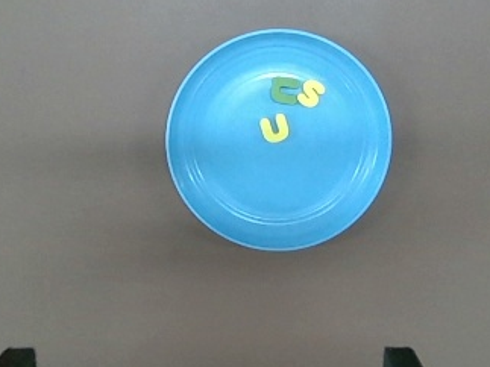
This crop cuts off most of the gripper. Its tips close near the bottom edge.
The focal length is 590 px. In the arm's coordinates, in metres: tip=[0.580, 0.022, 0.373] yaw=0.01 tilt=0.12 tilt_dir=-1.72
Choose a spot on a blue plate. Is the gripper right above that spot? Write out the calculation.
Blue plate: pixel (279, 131)
Where the gripper would land: (244, 124)
Error right in the image ≈ 0.031 m
Error up in the image ≈ -0.007 m
Image right, in the arm's axes = (cos(yaw), sin(yaw)) = (cos(0.01), sin(0.01)) = (1.000, 0.010)
Image up, in the arm's axes = (-sin(yaw), cos(yaw)) = (-0.010, 1.000)
Move = error right · image right + error up · image up = 0.031 · (1.000, 0.010) + (-0.007) · (-0.010, 1.000) = (0.031, -0.007) m
Goal = tip + move = (0.580, 0.022) + (0.031, -0.007) = (0.611, 0.015) m
Distance to move = √(0.031² + (-0.007)²) = 0.032 m
Lined up (within 0.02 m)? 0.032 ≥ 0.02, so no
